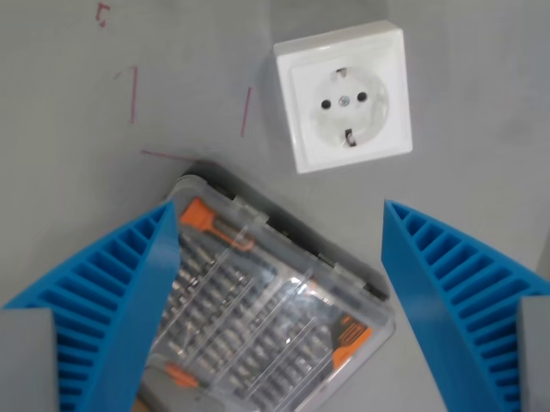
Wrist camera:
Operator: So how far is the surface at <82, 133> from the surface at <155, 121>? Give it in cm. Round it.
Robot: 4
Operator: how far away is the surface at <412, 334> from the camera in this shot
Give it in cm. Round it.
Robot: 38
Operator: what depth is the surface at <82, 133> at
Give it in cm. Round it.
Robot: 31
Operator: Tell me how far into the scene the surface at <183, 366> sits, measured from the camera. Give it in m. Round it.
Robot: 0.36
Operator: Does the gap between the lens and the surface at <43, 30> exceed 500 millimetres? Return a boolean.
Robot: false
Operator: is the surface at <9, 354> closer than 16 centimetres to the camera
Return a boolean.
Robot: true
